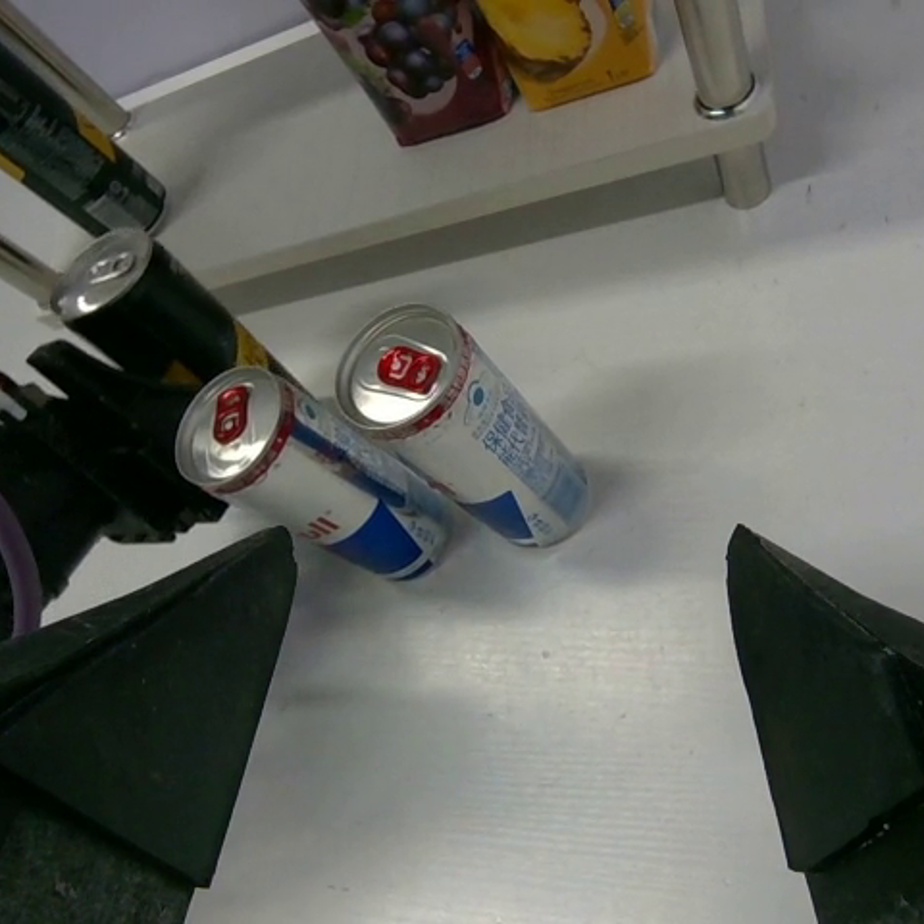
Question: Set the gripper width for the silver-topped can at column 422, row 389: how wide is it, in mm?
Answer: 47 millimetres

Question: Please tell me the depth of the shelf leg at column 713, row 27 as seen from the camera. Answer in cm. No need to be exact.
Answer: 31 centimetres

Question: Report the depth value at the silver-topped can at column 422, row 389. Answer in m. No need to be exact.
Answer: 0.26 metres

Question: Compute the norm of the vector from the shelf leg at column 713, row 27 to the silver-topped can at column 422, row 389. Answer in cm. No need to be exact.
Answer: 20 centimetres

